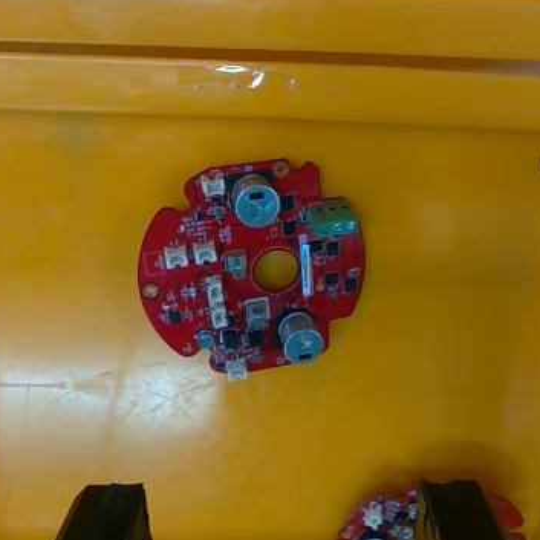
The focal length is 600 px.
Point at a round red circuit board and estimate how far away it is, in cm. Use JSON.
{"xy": [195, 279], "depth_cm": 23.7}
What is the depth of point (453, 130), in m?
0.233
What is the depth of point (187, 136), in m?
0.229
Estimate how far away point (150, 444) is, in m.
0.284
